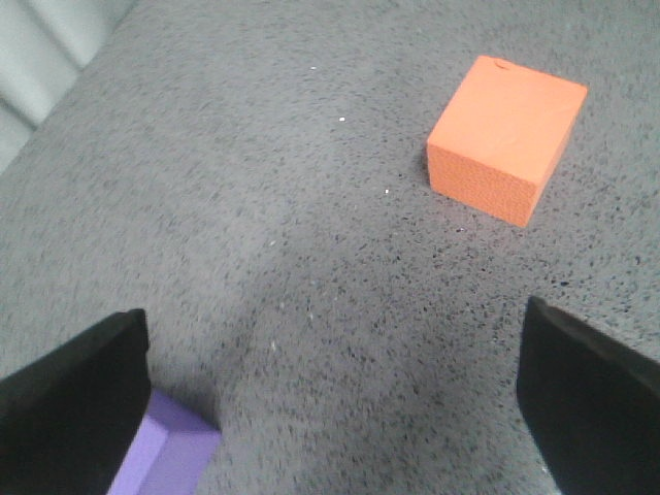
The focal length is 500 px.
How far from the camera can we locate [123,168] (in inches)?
15.08

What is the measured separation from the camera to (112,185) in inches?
14.93

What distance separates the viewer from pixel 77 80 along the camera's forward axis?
42.9 centimetres

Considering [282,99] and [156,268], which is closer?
[156,268]

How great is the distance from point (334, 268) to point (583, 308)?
0.140 metres

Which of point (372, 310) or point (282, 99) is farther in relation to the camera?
point (282, 99)

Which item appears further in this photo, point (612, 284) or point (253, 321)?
point (253, 321)

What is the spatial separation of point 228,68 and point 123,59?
100mm

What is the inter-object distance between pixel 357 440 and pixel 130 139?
0.902 feet

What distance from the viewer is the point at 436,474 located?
0.260m

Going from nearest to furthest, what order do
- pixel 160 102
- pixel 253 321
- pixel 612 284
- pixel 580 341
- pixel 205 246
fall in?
1. pixel 580 341
2. pixel 612 284
3. pixel 253 321
4. pixel 205 246
5. pixel 160 102

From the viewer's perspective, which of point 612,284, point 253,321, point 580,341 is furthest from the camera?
point 253,321

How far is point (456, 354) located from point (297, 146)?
173mm

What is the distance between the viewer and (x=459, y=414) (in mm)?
268

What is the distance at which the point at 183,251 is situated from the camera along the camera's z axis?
0.344 meters

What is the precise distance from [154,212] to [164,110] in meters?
0.087

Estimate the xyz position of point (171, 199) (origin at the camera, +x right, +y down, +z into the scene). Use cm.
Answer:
(-11.4, -1.8, 36.2)

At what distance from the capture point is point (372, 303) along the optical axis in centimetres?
30.1

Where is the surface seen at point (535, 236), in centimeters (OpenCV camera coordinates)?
(11.8, 0.7, 29.3)

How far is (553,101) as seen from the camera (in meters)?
0.258

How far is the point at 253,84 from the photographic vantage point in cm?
38.5

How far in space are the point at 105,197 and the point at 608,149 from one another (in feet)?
1.118

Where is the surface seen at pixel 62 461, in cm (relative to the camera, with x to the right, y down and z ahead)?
(-3.7, 3.3, 7.1)
